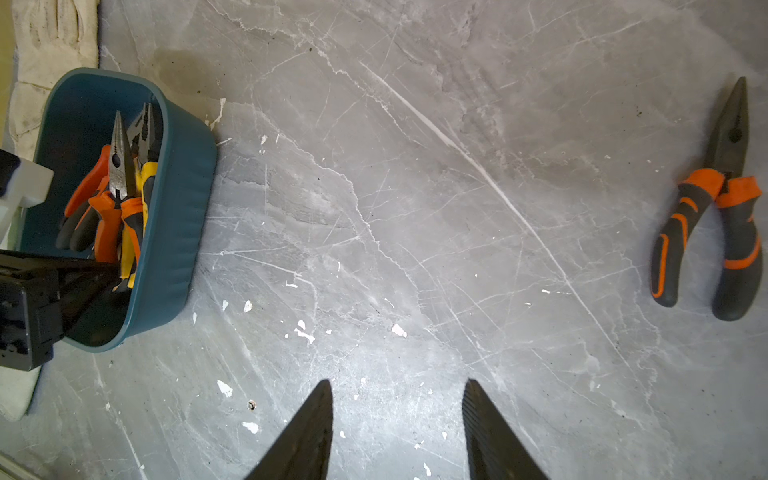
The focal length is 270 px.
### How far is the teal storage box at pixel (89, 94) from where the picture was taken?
10.6 inches.

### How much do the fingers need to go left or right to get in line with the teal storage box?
12.0 inches left.

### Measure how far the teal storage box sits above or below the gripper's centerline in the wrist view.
3.5 inches up.

